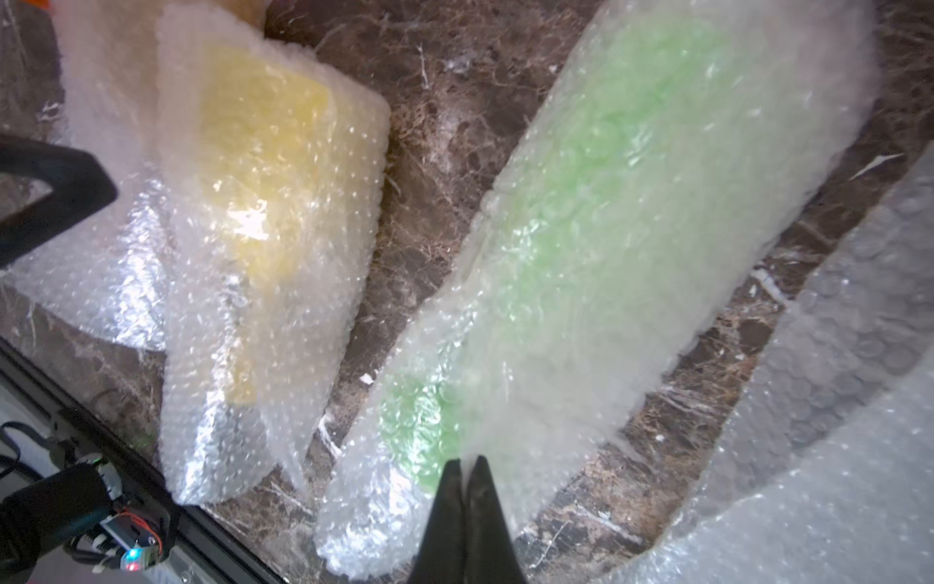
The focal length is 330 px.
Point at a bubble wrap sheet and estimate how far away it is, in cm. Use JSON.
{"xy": [812, 501], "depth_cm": 16.5}
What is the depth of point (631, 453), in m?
0.192
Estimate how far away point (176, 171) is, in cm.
15.5
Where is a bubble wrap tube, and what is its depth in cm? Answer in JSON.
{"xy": [274, 138], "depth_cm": 14.3}
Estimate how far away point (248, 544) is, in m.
0.312
